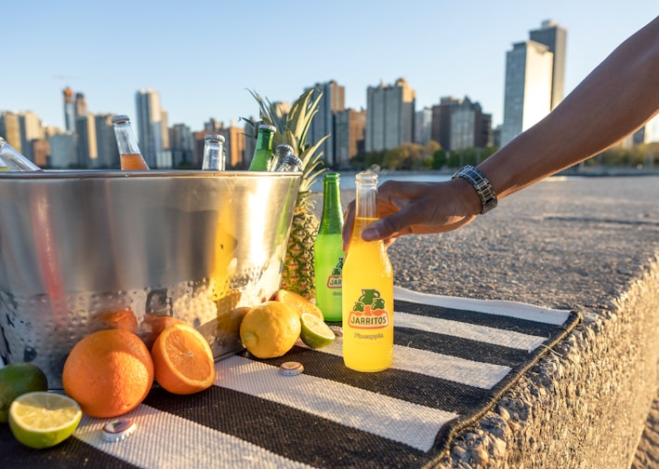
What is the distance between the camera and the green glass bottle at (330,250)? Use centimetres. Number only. 91.1
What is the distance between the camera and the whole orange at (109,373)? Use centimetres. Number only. 60.9
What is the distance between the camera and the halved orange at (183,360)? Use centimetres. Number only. 66.3
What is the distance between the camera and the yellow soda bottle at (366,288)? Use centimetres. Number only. 69.3
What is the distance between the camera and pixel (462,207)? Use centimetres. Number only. 73.4
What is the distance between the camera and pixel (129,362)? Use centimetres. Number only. 62.2
